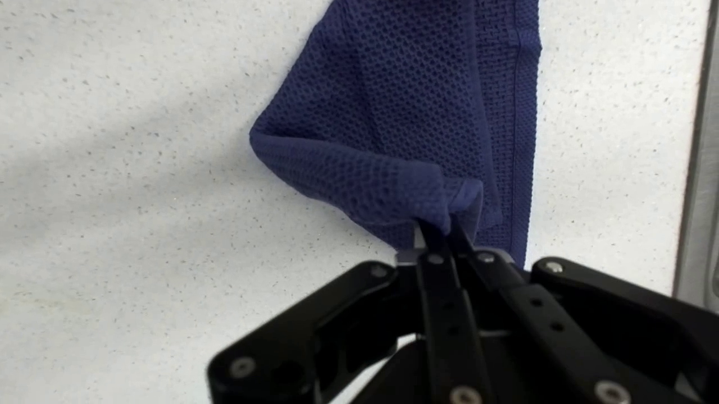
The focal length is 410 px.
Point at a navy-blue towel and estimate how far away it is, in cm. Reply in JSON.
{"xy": [393, 131], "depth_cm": 29.7}
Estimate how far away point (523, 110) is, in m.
0.31
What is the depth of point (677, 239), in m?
0.40
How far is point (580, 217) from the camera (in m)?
0.37
